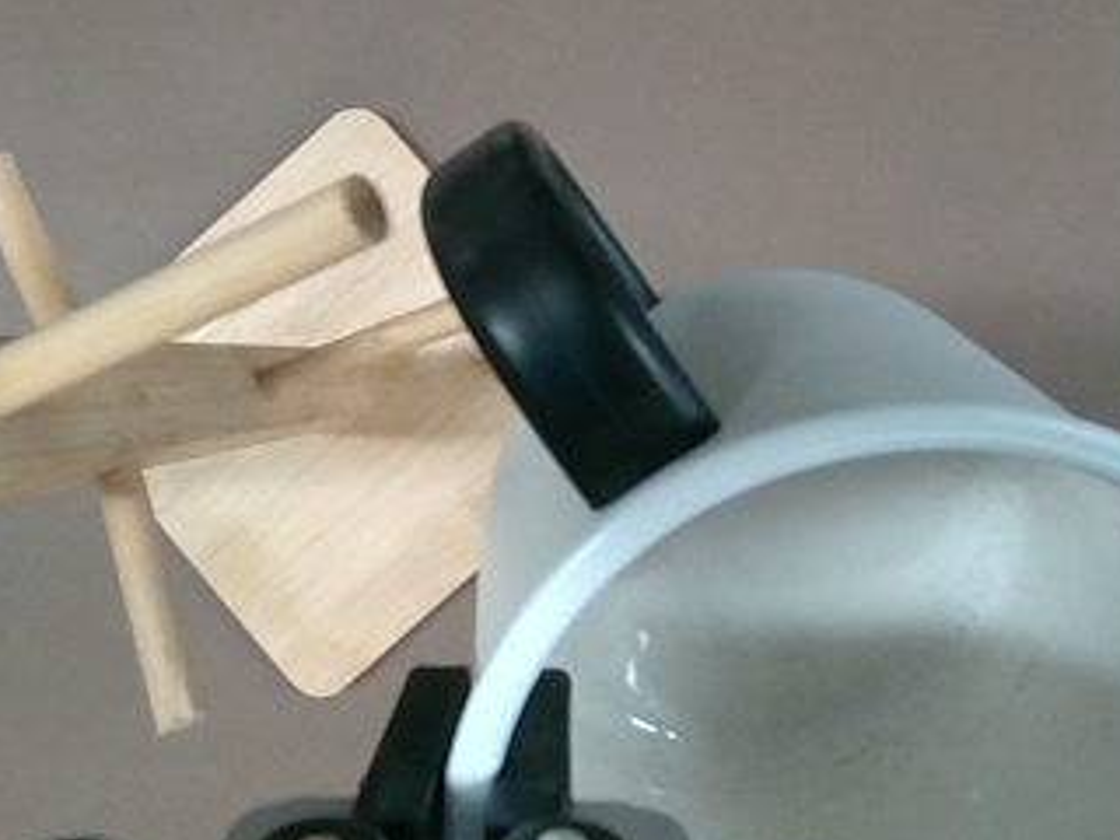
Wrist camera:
Suppose a radar at the camera lens pinged once. Would the echo off the black handle arrive before the echo off the rack peg?

Yes.

With equal real widths, which would appear wider in the image: the rack peg or the black handle?

The black handle.

